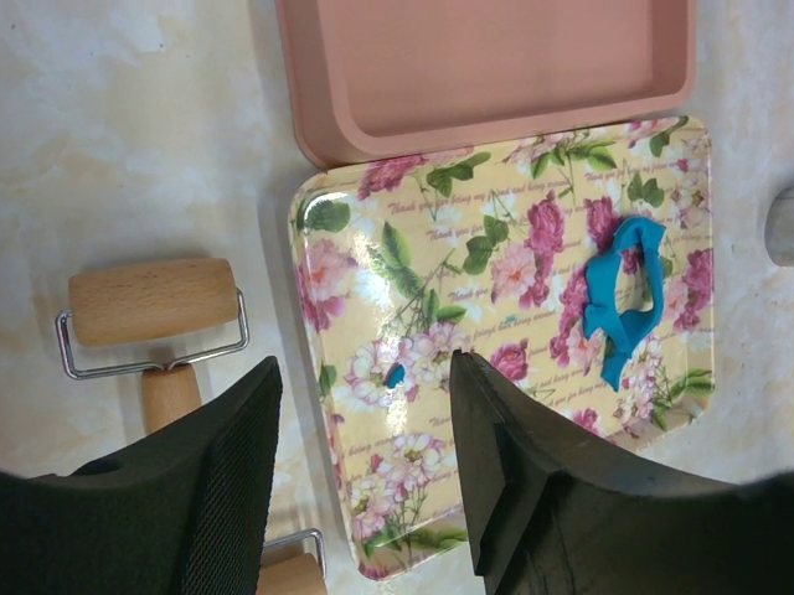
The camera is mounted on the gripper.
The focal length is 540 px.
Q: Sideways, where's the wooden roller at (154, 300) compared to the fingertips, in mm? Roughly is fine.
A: left: 83
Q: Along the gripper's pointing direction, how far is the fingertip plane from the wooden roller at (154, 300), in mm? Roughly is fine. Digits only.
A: 48
